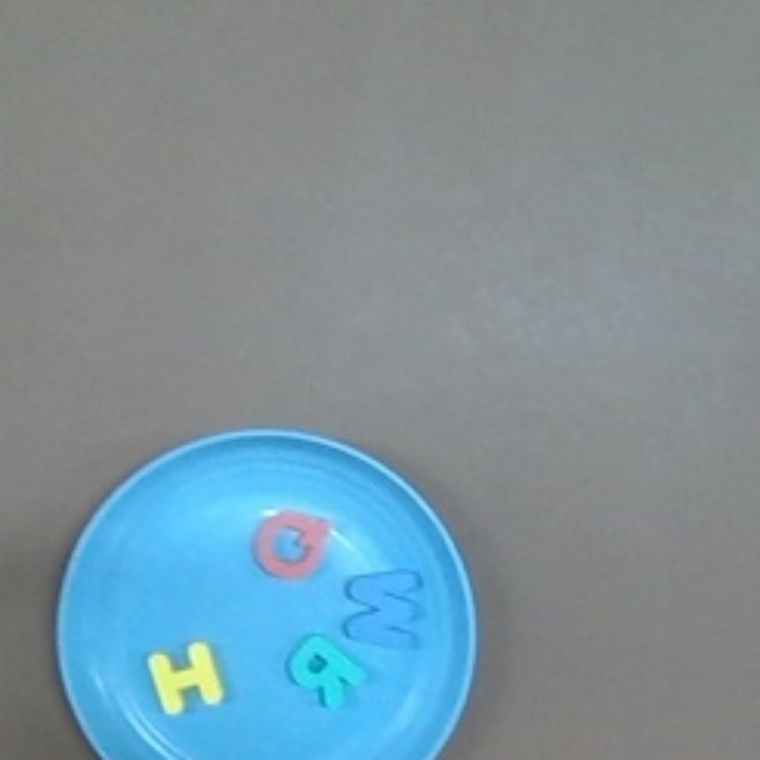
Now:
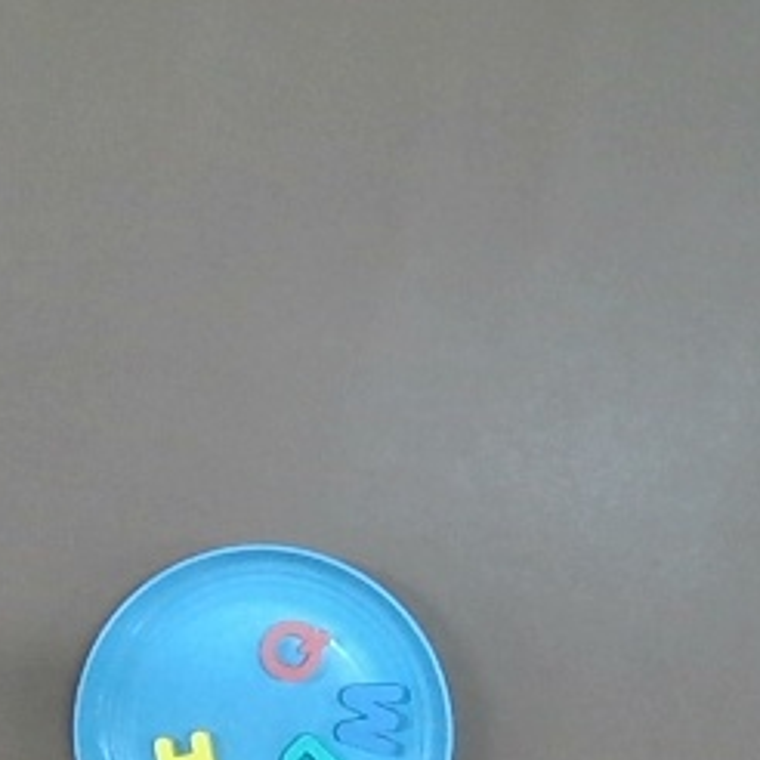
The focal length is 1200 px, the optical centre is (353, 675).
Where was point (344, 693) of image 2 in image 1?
[351, 586]
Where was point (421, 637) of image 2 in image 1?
[432, 518]
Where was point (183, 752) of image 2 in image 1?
[181, 666]
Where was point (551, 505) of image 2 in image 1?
[560, 357]
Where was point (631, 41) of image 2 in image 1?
out of view
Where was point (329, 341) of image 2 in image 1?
[298, 190]
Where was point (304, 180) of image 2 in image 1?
[252, 1]
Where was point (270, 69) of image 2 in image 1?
out of view
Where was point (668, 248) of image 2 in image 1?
[672, 50]
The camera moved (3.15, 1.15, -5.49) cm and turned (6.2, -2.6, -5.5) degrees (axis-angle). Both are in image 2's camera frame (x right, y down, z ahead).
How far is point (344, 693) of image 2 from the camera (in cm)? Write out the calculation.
In image 1: (351, 586)
Lens distortion: small
Without the rotation = (351, 586) rotated by (-6.2, 2.6, 5.5) degrees = (408, 719)
Shift in x = 408 − 344 = 64 px
Pixels from centre = 408 − 353 = 55 px
Depth = (focal length × move right − pixels from centre × move ahead) / shift = (1200 × 3.15 − 55 × (-5.49)) / 64 = (3780 − (-301.95)) / 64 = 4081.95 / 64 = 63.8 cm
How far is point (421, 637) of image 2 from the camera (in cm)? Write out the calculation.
In image 1: (432, 518)
Lens distortion: small
Without the rotation = (432, 518) rotated by (-6.2, 2.6, 5.5) degrees = (494, 659)
Shift in x = 494 − 421 = 73 px
Pixels from centre = 494 − 353 = 141 px
Depth = (focal length × move right − pixels from centre × move ahead) / shift = (1200 × 3.15 − 141 × (-5.49)) / 73 = (3780 − (-774.09)) / 73 = 4554.09 / 73 = 62.4 cm
